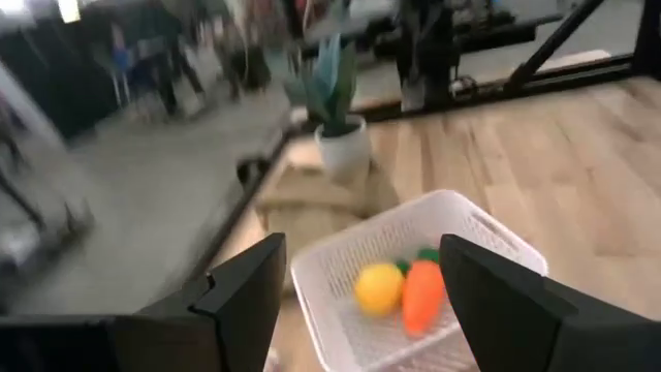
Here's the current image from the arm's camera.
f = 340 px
**Question:** Shifting the gripper to the camera's right: is that moving closer to the orange carrot?
**Answer:** yes

**Question:** Judging by the camera image, is 'the gripper is not to the right of the orange carrot' false or true?
**Answer:** true

